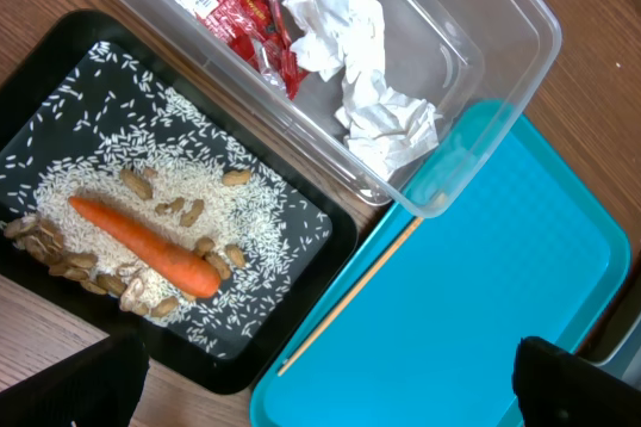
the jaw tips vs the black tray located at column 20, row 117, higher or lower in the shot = Lower
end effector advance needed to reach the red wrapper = 27 cm
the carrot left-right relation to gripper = Left
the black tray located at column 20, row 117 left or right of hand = Left
